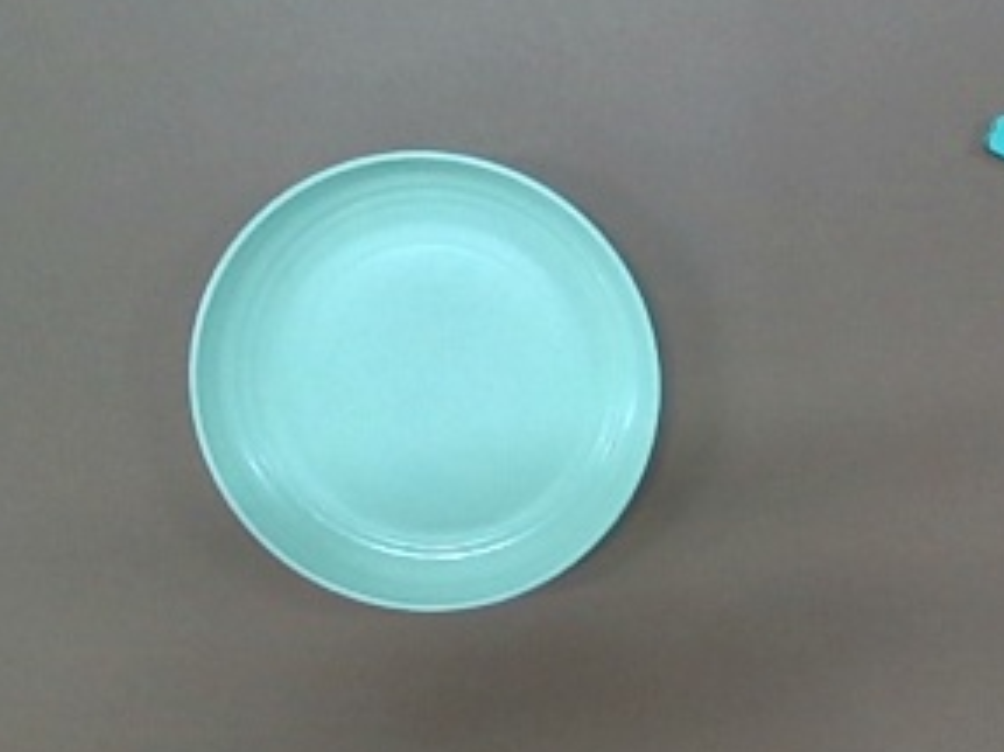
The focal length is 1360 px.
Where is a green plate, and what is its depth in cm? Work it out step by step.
Pixel: (425, 372)
Opposite edges: (190, 381), (659, 381)
Apparent span = 659 - 190 = 469 px
True span: about 19.8 cm
Depth = focal length * true span / apparent span = 1360 * 19.8 / 469 = 57.4 cm
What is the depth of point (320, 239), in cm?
57.9
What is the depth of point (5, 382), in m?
0.59
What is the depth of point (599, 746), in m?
0.64
